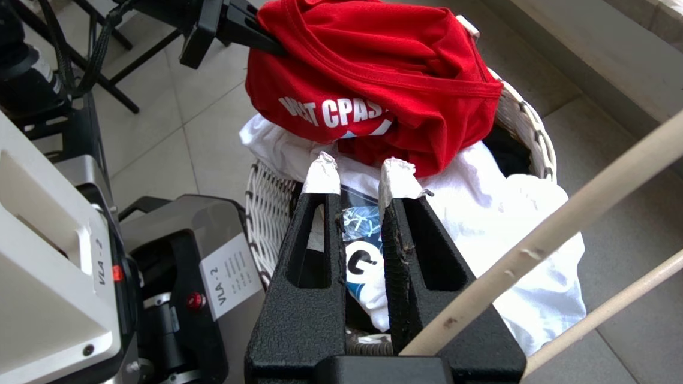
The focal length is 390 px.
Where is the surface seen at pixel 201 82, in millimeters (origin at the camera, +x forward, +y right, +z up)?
(1264, -465, 363)

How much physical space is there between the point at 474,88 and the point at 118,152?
130.9 centimetres

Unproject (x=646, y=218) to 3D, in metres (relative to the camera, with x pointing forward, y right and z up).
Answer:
(0.628, 0.484, -0.043)

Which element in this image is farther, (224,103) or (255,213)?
(224,103)

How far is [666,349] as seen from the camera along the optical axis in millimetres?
571

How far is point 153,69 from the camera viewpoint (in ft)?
4.67

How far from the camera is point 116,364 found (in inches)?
15.25

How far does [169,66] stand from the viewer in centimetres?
138.6

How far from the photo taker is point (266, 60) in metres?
0.35

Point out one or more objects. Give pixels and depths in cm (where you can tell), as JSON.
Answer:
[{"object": "garment", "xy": [373, 69], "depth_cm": 34.4}, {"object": "wire", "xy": [62, 47]}]

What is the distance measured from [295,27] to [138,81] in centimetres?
135.4

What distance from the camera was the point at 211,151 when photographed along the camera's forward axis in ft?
3.65

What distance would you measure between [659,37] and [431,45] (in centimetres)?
31.9

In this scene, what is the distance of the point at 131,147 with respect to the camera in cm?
128.3

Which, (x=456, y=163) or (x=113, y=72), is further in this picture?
(x=113, y=72)

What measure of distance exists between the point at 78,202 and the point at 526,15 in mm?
798

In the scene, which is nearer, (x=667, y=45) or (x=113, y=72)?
(x=667, y=45)

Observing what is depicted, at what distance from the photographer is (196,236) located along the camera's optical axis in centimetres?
64.8
